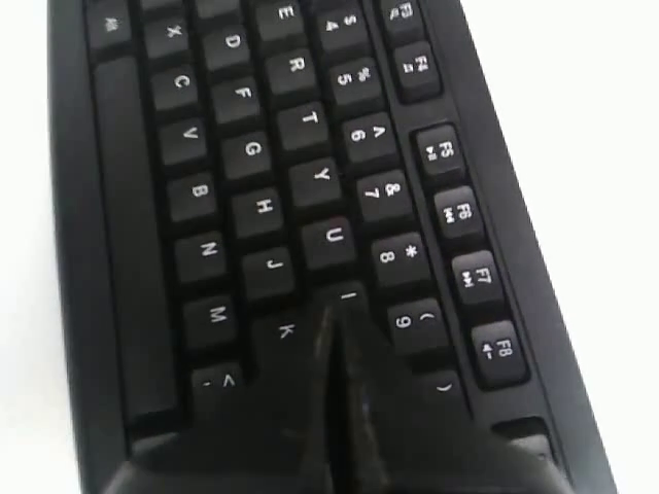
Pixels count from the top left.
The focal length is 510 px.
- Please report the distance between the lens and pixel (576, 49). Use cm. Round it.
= 17
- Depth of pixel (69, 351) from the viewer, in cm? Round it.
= 15
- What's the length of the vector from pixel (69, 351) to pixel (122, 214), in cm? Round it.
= 4
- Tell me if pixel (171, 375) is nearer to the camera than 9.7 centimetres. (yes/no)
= No
